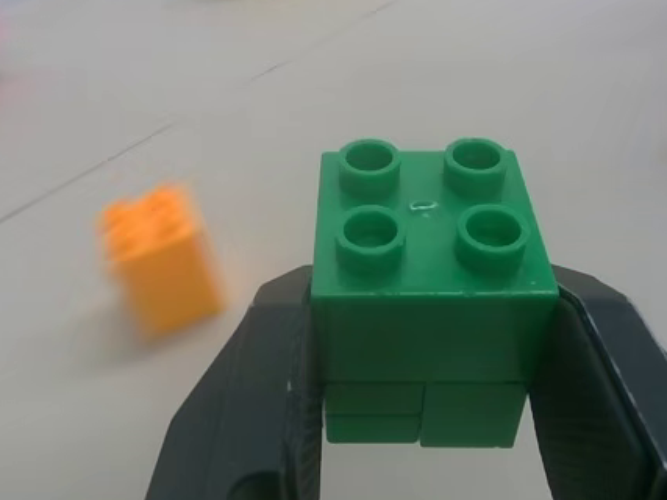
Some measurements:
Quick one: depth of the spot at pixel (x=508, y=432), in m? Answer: 0.093 metres
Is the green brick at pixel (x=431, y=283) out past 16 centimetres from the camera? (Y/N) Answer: N
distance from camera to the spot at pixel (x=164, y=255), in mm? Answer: 194 millimetres
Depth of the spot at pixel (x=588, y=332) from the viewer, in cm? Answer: 6.8 centimetres
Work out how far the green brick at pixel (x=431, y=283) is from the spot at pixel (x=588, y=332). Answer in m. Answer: 0.019 metres
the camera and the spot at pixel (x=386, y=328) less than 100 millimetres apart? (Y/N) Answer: Y
